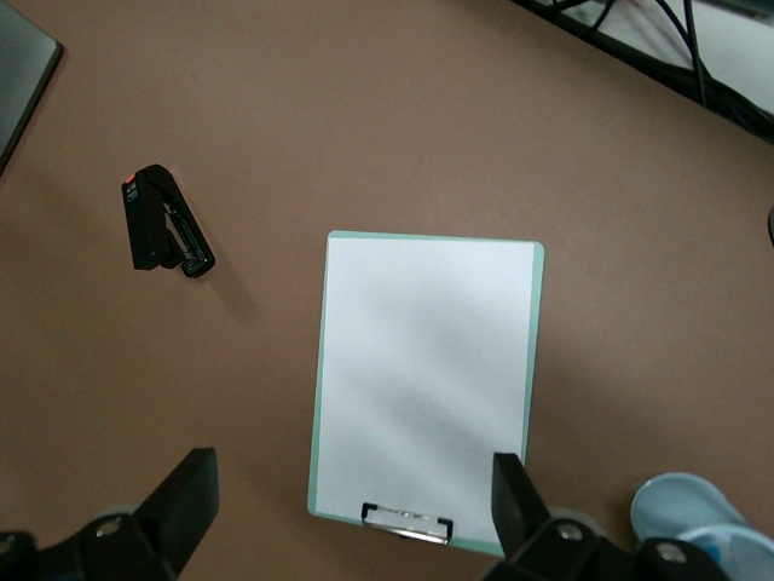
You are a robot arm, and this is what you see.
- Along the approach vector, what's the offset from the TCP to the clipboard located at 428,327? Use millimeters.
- roughly 312 mm
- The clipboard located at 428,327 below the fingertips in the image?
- no
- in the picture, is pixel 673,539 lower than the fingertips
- yes
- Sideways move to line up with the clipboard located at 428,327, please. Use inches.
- right 2.1 in
